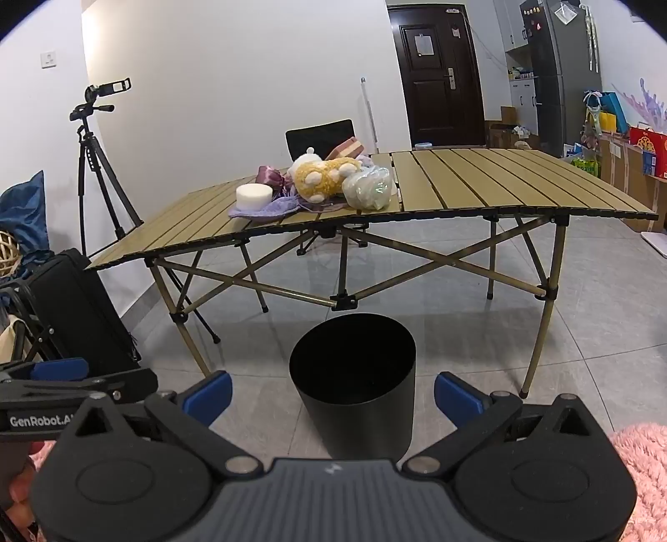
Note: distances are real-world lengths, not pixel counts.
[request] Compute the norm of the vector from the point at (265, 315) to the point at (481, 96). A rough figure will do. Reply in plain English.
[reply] The straight-line distance between the point at (265, 315) and the point at (481, 96) is 4206 millimetres.
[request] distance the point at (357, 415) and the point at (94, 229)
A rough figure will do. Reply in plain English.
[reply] Measured in 3D, the distance from the point at (357, 415) to the point at (94, 229) is 1307 millimetres.
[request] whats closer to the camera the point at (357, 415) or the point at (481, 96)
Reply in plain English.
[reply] Comparing how far the point at (357, 415) and the point at (481, 96) are from the camera, the nearer is the point at (357, 415).
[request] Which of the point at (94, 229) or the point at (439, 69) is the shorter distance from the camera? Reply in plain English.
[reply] In the comparison between the point at (94, 229) and the point at (439, 69), the closer to the camera is the point at (94, 229).
